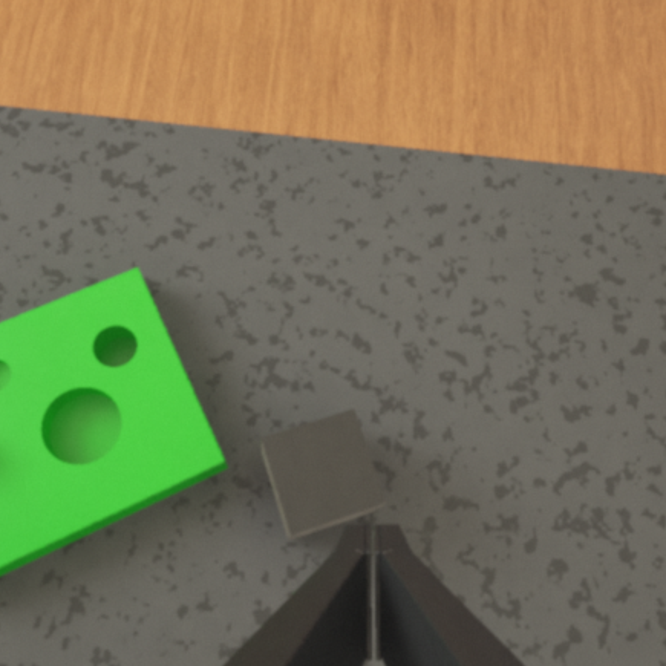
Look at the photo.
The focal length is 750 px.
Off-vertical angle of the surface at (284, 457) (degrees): 90 degrees
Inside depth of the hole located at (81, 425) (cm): 1 centimetre
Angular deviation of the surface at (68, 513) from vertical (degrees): 90 degrees
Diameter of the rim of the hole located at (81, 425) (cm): 3 centimetres
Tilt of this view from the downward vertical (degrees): 19 degrees
